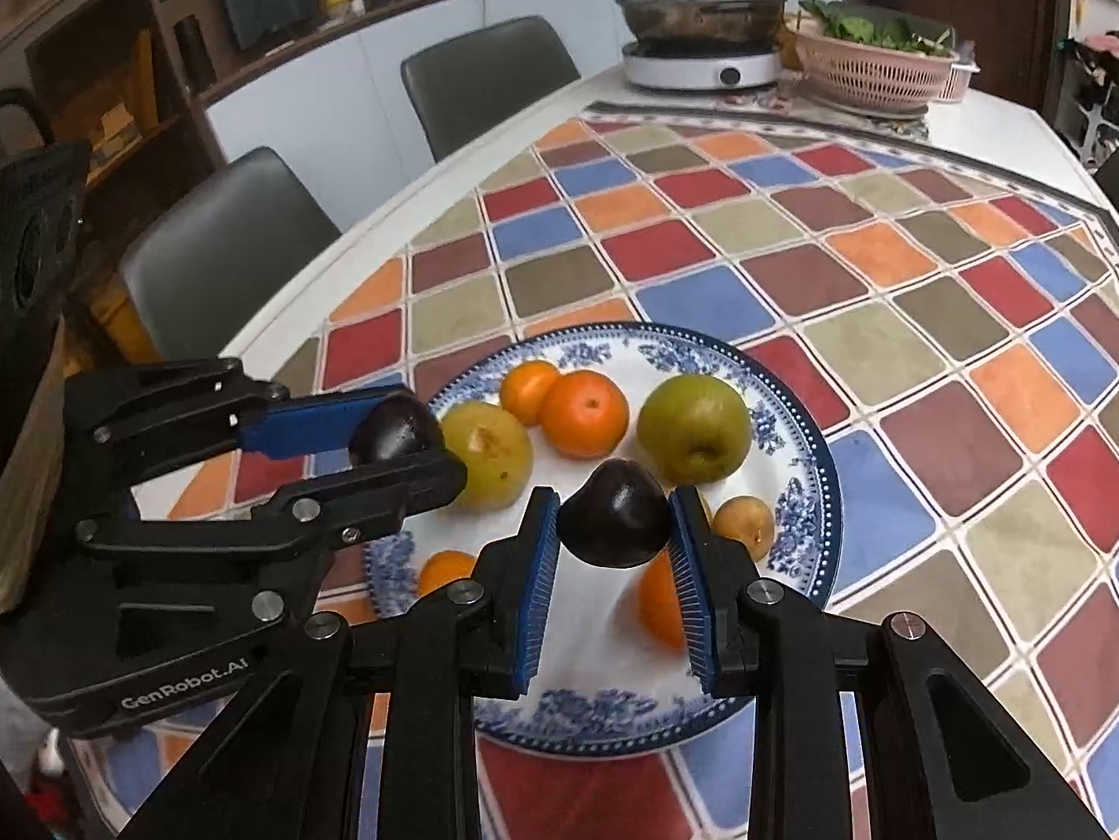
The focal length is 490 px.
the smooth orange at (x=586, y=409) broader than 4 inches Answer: No
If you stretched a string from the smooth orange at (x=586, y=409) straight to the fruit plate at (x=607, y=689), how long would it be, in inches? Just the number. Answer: 4.7
